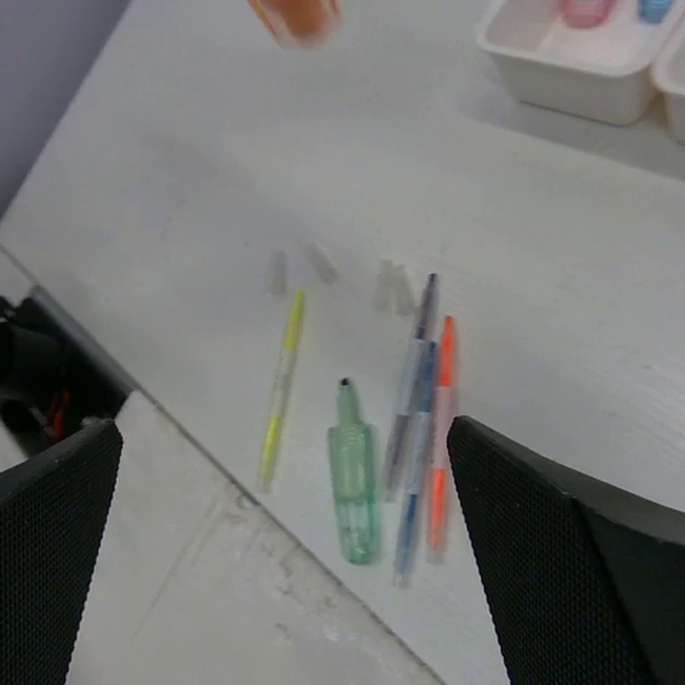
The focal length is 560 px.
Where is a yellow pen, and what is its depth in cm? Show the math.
Pixel: (281, 383)
Opposite edges: (263, 486), (301, 290)
Apparent size = √((301 - 263)² + (486 - 290)²) = 200 px
Actual size ≈ 14.1 cm
Depth = focal length · actual size / apparent size = 560 · 14.1 / 200 = 39.5 cm
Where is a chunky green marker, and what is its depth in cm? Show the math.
Pixel: (353, 485)
Opposite edges: (345, 378), (360, 563)
Apparent size = √((360 - 345)² + (563 - 378)²) = 186 px
Actual size ≈ 11.4 cm
Depth = focal length · actual size / apparent size = 560 · 11.4 / 186 = 34.3 cm
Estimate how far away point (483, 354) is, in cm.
33.2
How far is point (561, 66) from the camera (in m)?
0.289
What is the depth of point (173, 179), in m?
0.514
